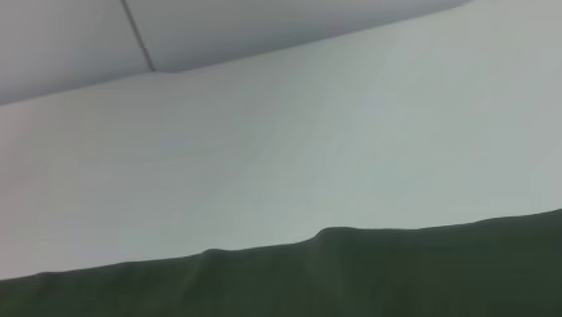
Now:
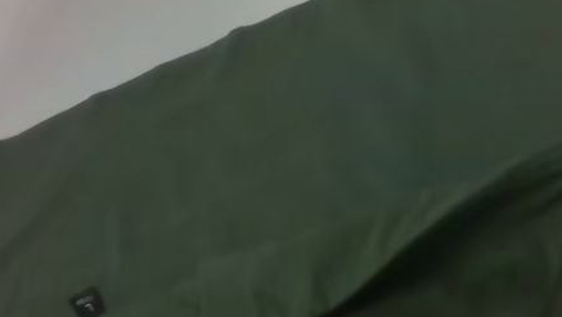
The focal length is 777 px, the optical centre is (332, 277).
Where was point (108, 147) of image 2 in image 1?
out of view
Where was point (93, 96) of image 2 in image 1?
[41, 273]
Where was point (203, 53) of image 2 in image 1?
[173, 264]
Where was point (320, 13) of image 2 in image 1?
[305, 261]
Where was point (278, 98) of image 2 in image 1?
out of view
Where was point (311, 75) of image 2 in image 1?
out of view
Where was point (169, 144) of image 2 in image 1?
out of view
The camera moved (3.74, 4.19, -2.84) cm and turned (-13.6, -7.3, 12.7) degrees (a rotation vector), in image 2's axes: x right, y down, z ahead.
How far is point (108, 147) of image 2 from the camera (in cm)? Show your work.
Same point in image 1: out of view, so can't triangulate
Depth by eye ≈ 54.9 cm
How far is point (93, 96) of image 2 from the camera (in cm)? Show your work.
Same point in image 1: (41, 273)
Lens distortion: small
Without the rotation = (41, 273) rotated by (13.6, 7.3, -12.7) degrees = (130, 143)
Parallax in y = 143 - 96 = 47 px
Pixels from centre = 143 - 277 = -134 px
Depth = (focal length × move down - pixels from centre × move ahead) / parallax = (777 × 4.19 - (-134) × (-2.84)) / 47 = (3255.63 - 380.56) / 47 = 2875.07 / 47 = 61.2 cm
